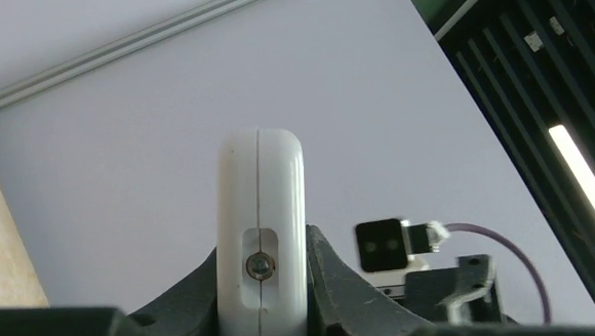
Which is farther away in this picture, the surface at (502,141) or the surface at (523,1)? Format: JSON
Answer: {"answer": "surface at (502,141)"}
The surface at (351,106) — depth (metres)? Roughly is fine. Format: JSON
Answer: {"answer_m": 0.9}
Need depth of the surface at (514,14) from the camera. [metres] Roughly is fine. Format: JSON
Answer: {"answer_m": 2.3}
